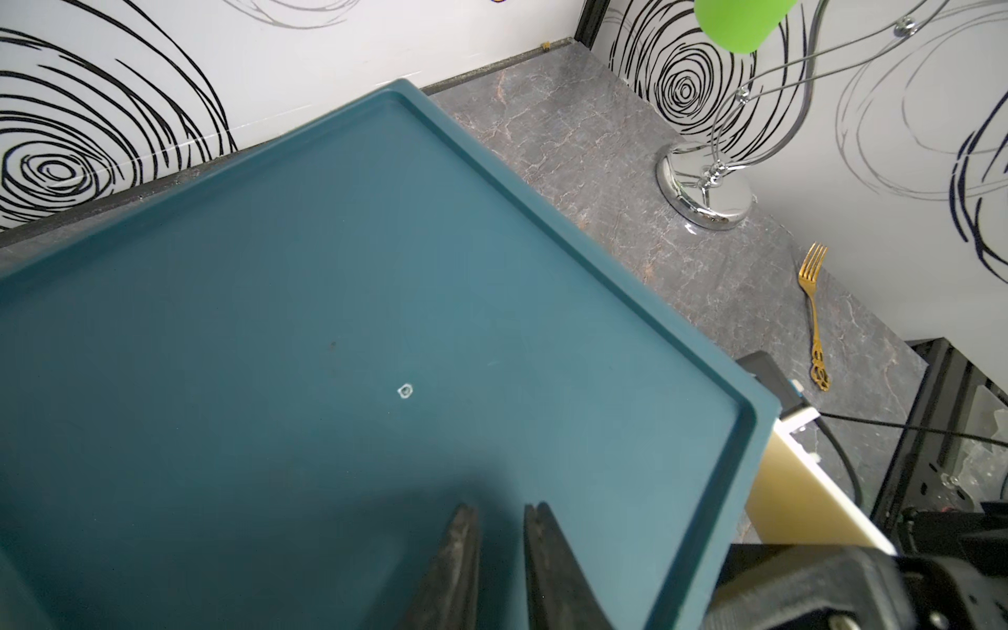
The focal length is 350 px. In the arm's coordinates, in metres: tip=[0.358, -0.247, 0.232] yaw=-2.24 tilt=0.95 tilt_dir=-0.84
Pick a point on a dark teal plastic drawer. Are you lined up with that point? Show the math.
Dark teal plastic drawer: pixel (229, 484)
Spot straight below the gripper: (500, 518)
Error right in the picture ≈ -0.072 m
Error up in the picture ≈ 0.008 m
Picture right, in the arm's axes = (cos(yaw), sin(yaw)) = (cos(-2.24), sin(-2.24)) = (-0.620, -0.784)
Picture up, in the arm's axes = (-sin(yaw), cos(yaw)) = (0.784, -0.620)
Move = error right × picture right + error up × picture up = -0.072 × (-0.620, -0.784) + 0.008 × (0.784, -0.620) = (0.051, 0.051) m
New position = tip + move = (0.358, -0.247) + (0.051, 0.051) = (0.409, -0.196) m
Length of the move = √(0.051² + 0.051²) = 0.072 m
Lined up (within 0.02 m)? 0.072 ≥ 0.02, so no
